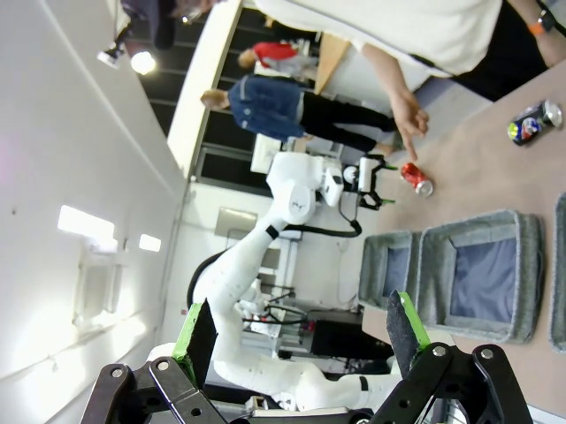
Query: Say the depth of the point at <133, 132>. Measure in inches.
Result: 120.7 in
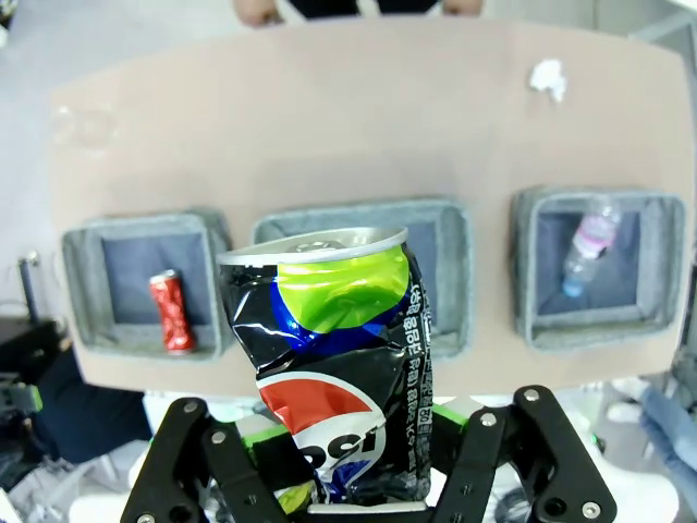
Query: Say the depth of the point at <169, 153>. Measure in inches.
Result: 22.9 in
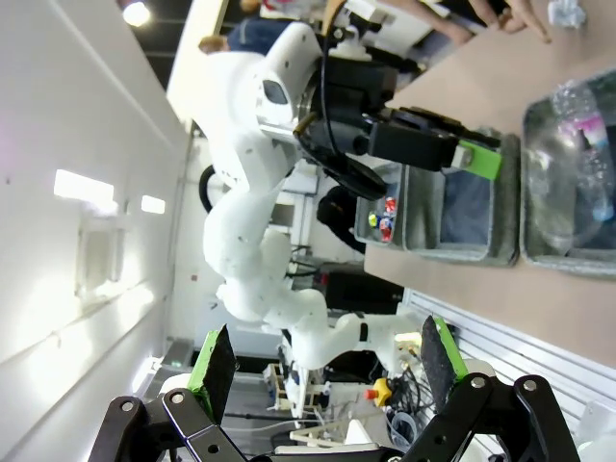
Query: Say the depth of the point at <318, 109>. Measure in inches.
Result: 11.9 in
